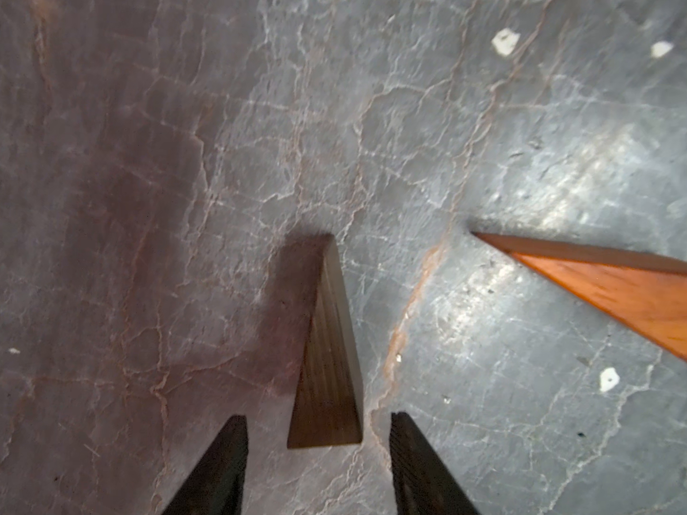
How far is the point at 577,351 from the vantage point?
0.404 feet

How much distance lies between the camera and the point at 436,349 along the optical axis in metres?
0.13

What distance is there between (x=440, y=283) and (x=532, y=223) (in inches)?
1.40

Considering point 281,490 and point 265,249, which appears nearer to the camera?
point 265,249

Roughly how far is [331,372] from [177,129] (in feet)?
0.32

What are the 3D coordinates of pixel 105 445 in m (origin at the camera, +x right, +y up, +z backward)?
(-0.116, -0.086, -0.148)

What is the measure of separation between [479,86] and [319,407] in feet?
0.35

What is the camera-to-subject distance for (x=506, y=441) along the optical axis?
133mm

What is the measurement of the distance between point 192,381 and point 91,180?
8.9cm

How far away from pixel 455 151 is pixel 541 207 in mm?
34

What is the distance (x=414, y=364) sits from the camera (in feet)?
0.42

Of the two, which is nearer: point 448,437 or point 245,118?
point 245,118

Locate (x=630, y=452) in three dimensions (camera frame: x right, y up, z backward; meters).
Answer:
(0.108, -0.069, -0.131)

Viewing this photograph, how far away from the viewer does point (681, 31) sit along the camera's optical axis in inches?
3.91

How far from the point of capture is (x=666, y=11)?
0.10 metres

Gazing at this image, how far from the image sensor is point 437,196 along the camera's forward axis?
0.372 ft

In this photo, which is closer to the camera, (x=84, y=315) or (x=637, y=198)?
(x=637, y=198)

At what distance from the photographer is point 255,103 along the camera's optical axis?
11.0 centimetres

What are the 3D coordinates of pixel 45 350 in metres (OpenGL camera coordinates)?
(-0.139, -0.040, -0.138)

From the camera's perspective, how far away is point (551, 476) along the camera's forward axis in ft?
0.45

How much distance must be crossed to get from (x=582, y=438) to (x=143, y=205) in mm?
190
